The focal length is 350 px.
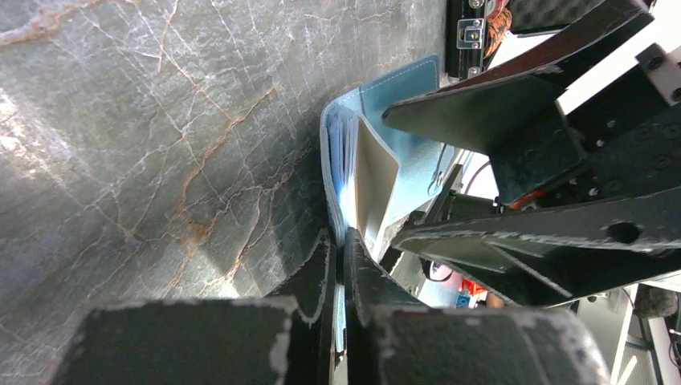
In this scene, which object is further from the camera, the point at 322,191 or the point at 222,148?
the point at 322,191

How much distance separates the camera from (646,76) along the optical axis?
159 mm

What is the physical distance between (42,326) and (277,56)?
11.6 cm

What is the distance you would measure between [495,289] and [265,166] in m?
0.119

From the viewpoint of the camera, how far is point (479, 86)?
17.3 centimetres

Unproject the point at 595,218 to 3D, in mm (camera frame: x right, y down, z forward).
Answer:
(90, 9, 125)

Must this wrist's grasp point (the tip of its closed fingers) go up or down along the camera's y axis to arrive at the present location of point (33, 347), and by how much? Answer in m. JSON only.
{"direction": "down", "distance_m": 0.019}

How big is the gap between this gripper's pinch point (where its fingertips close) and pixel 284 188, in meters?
0.036

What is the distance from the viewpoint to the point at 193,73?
109mm

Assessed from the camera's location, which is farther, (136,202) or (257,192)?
(257,192)

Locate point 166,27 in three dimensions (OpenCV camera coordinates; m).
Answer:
(-0.052, -0.048, 0.099)

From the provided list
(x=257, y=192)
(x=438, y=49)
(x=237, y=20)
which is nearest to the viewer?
(x=237, y=20)

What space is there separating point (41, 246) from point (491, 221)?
0.141m

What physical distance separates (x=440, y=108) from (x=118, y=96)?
0.145 m

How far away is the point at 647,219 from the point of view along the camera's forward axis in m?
0.117

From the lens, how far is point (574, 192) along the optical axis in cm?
18.0

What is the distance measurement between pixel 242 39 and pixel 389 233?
223 mm

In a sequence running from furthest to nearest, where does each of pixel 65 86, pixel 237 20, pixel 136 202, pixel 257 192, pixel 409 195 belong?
pixel 409 195, pixel 257 192, pixel 237 20, pixel 136 202, pixel 65 86

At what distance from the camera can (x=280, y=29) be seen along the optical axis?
14.1 cm

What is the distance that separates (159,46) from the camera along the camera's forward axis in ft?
0.322

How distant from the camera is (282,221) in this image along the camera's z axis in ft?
0.544

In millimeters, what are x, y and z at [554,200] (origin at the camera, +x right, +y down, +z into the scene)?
(114, 3, 189)

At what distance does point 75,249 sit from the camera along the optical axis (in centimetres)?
8.8

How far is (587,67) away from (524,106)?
3.1cm

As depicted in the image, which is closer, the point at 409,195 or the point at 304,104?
the point at 304,104

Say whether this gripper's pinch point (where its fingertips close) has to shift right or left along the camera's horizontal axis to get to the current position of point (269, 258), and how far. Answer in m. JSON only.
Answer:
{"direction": "left", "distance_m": 0.034}

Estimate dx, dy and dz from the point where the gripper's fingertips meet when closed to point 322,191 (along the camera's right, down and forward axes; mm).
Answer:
(-11, -20, 45)
